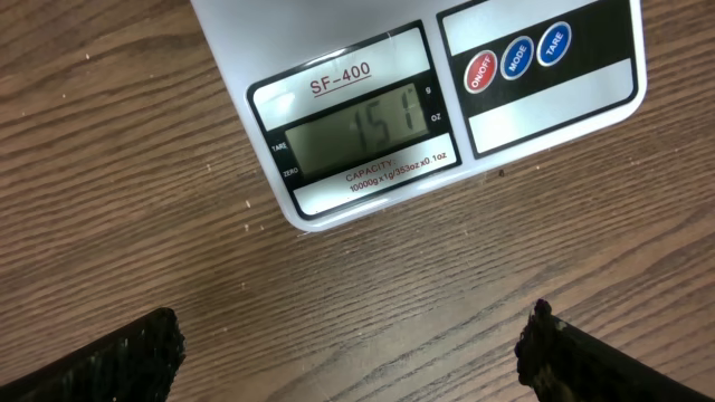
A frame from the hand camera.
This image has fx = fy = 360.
I'm wondering whether the display is less wide than 1 centimeter.
Answer: no
Using depth, how far is the scale seen at [398, 94] from the display seen at [363, 130], in cm?
Answer: 1.8 centimeters
Roughly how long would you say the display is, in cm?
Answer: 5.1 centimeters
